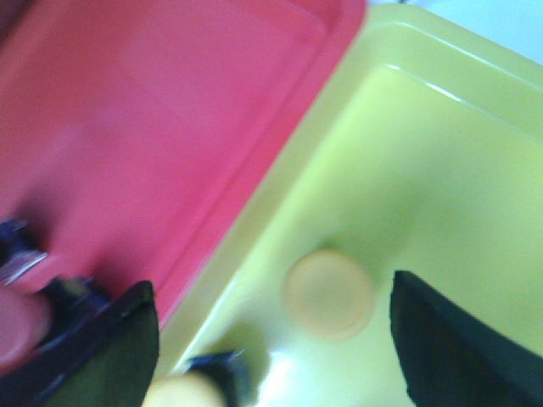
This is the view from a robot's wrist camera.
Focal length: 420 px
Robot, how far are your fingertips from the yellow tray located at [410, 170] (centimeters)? 15.8 cm away.
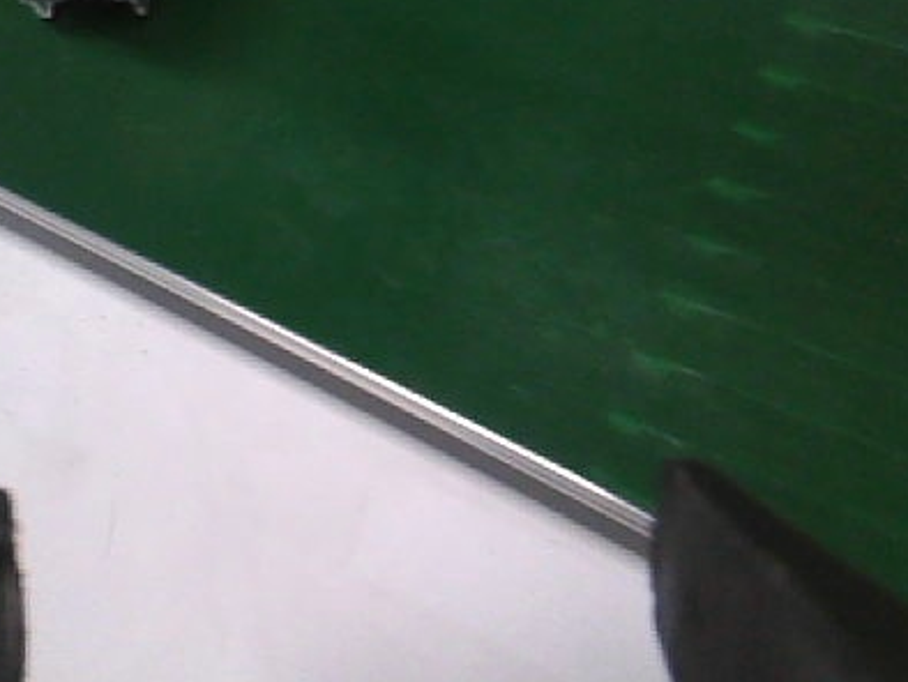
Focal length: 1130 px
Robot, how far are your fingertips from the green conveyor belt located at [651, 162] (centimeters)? 16.8 cm away.
